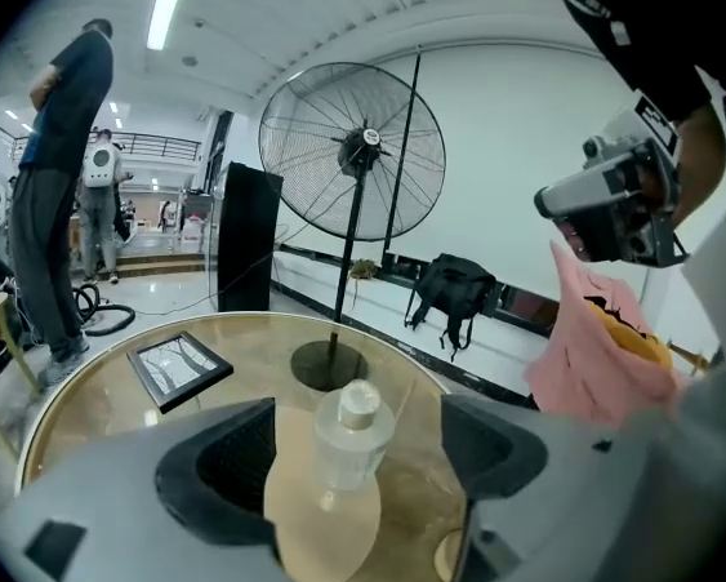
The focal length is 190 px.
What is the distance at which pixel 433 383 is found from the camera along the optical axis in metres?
0.308

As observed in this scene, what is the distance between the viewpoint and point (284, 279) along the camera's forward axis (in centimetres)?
219.9

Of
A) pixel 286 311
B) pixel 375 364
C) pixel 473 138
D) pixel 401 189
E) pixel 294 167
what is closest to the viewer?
pixel 375 364

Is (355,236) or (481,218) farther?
(481,218)

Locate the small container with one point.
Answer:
(348, 438)

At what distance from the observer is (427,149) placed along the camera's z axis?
2.465ft

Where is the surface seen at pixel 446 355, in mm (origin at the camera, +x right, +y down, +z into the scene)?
(550, 421, 1171)

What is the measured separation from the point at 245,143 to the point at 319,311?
359.3cm

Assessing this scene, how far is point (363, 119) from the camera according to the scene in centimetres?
68.7

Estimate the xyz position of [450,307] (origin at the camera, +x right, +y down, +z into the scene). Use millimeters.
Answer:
(525, 98, 1098)

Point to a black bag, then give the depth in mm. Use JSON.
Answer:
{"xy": [453, 285], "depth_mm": 1094}

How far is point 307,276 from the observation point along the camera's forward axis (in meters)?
1.948

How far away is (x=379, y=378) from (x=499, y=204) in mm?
1336

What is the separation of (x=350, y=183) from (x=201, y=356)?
79.3 cm

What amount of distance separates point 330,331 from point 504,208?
4.341ft

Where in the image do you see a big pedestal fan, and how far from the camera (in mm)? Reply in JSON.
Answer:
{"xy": [352, 151], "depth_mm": 691}

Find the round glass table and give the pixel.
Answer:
[107,409]

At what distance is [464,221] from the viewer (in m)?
1.217

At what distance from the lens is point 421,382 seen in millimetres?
323

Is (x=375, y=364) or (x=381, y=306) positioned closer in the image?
(x=375, y=364)

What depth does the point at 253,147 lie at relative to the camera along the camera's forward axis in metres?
2.621
